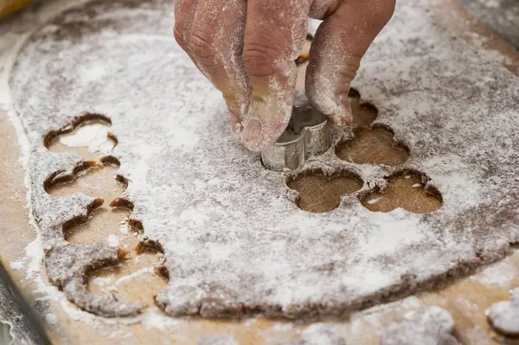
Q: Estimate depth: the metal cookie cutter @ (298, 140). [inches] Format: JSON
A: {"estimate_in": 19.3}
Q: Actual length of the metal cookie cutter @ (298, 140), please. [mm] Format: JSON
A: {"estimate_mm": 39}
